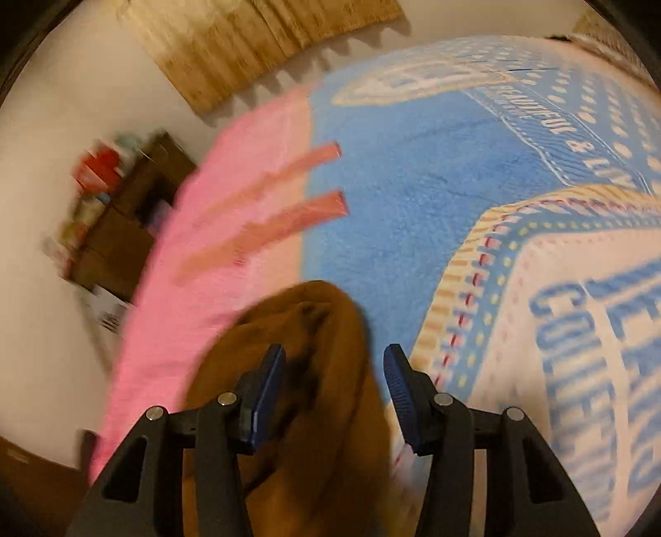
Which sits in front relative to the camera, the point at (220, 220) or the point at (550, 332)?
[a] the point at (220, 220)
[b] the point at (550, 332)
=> b
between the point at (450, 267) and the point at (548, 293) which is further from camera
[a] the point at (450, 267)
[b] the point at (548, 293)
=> a
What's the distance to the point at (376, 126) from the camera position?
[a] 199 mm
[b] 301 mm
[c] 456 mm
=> b
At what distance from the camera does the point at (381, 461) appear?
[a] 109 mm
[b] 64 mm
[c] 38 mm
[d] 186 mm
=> a
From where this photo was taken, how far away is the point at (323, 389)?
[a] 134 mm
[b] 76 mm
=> a
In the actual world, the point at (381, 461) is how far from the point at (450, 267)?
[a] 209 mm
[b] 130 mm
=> b
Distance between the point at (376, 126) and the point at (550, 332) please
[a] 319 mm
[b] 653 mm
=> a
